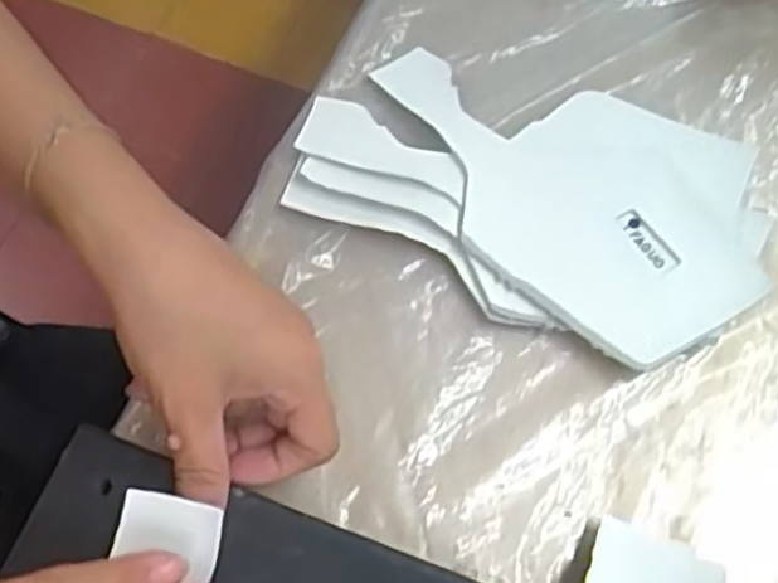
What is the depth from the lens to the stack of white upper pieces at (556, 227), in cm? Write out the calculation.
Edge pixels: (304, 121), (767, 289)
True size across the line of sight ≈ 23.8 cm
Size in pixels = √((767 - 304)² + (289 - 121)²) = 493 px
Focal length ≈ 860 px
Depth = focal length × true size / size in pixels = 860 × 23.8 / 493 = 41.5 cm
